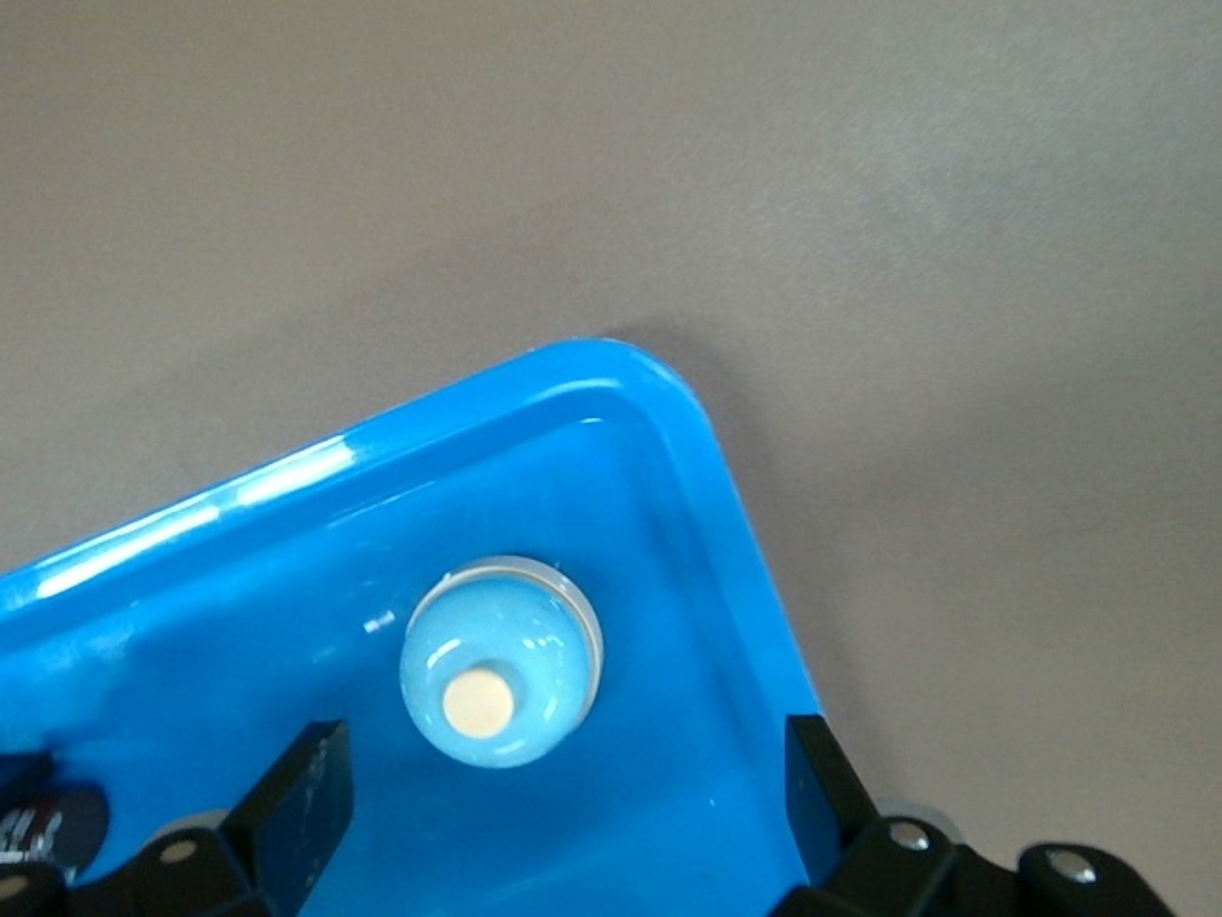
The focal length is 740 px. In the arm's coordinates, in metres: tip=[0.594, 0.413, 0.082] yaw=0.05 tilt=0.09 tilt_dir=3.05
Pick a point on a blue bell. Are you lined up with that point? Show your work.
Blue bell: pixel (491, 660)
Going straight down, the gripper lands at: (598, 625)
Gap right in the picture ≈ -0.028 m
Gap up in the picture ≈ -0.002 m
Picture right, in the arm's axes = (cos(yaw), sin(yaw)) = (cos(0.05), sin(0.05)) = (0.999, 0.050)
Picture up, in the arm's axes = (-sin(yaw), cos(yaw)) = (-0.050, 0.999)
Move = gap right × picture right + gap up × picture up = -0.028 × (0.999, 0.050) + (-0.002) × (-0.050, 0.999) = (-0.028, -0.003) m
New position = tip + move = (0.594, 0.413) + (-0.028, -0.003) = (0.566, 0.410) m
Length of the move = √((-0.028)² + (-0.003)²) = 0.028 m
Lined up (within 0.02 m)? 0.028 ≥ 0.02, so no
